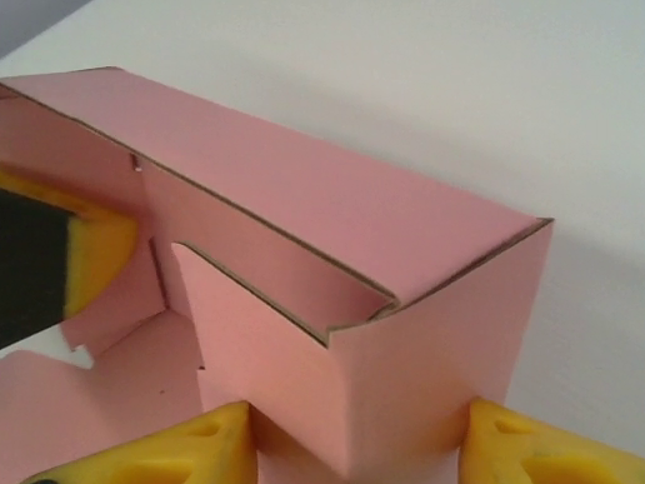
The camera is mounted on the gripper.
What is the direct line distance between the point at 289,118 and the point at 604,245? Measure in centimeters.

22.6 cm

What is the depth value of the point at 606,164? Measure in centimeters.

27.5 cm

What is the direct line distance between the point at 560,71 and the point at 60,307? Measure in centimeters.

32.9 cm

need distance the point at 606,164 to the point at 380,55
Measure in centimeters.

18.7 cm

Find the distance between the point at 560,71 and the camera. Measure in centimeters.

32.6 cm

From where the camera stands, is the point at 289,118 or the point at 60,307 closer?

The point at 60,307

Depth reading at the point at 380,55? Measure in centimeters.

37.7 cm

